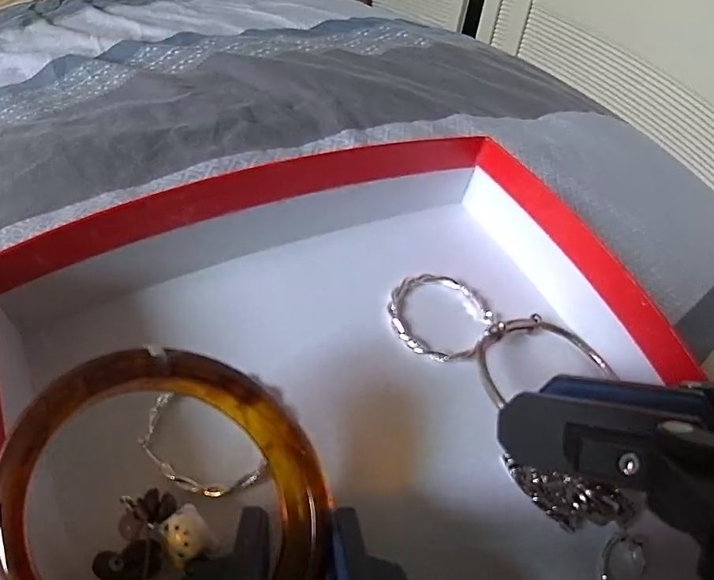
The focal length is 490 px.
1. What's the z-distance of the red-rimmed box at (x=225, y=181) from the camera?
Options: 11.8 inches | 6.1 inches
6.1 inches
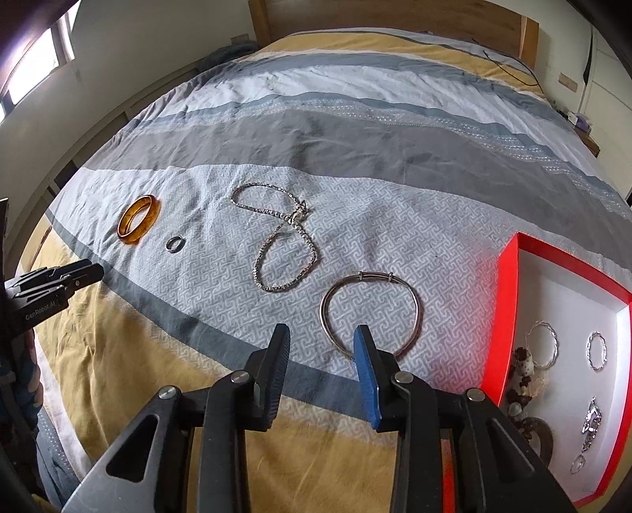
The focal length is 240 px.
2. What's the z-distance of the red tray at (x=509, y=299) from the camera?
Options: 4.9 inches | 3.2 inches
4.9 inches
